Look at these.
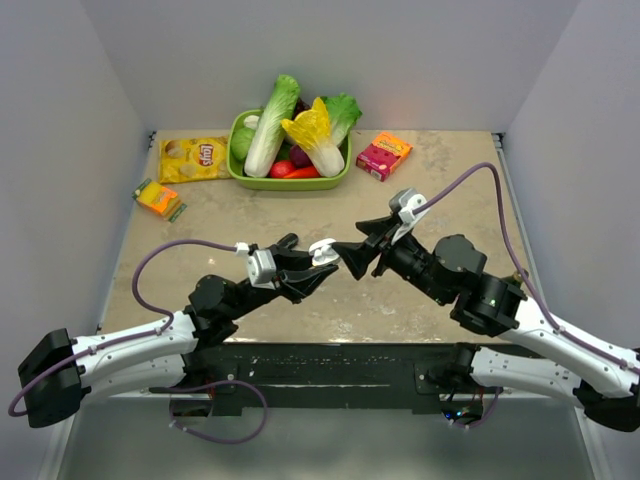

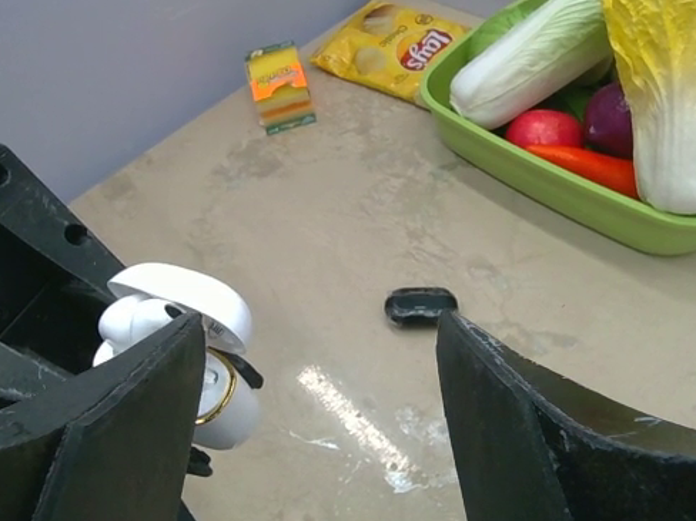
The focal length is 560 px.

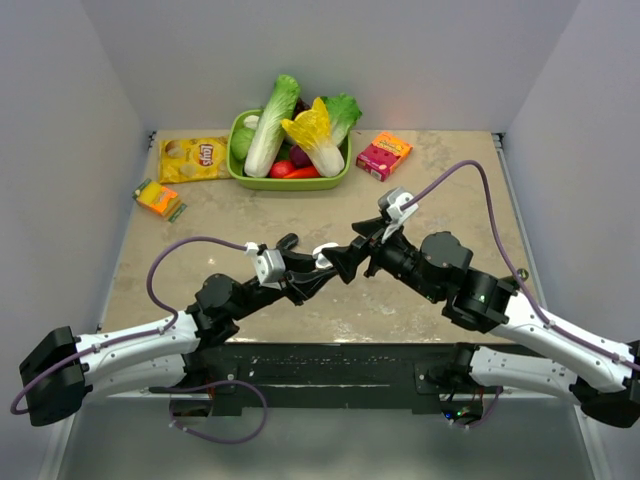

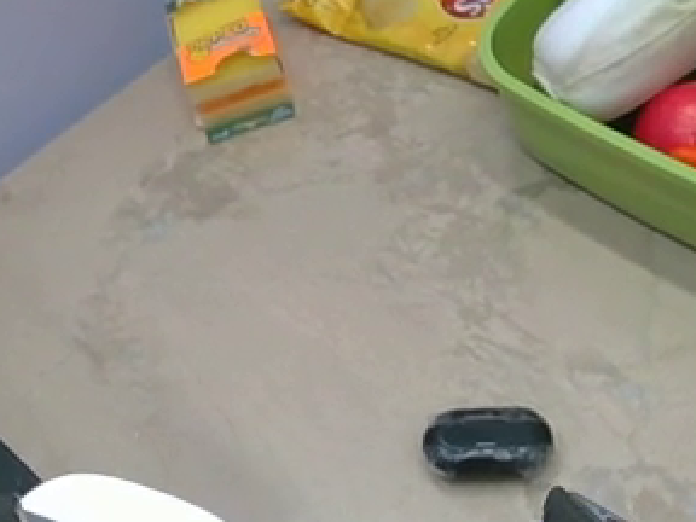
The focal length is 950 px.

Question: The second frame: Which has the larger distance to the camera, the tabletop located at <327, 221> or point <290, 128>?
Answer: Point <290, 128>.

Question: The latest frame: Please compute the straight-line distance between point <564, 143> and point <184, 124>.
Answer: About 30.3 cm.

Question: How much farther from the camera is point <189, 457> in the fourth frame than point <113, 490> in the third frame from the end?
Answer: 45.9 cm.

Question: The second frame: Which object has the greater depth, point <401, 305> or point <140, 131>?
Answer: Point <140, 131>.

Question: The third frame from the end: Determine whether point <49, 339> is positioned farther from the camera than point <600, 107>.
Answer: No.

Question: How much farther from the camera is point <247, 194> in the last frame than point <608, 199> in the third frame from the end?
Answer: 19.1 cm.

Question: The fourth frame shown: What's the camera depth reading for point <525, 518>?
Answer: About 48.3 cm.

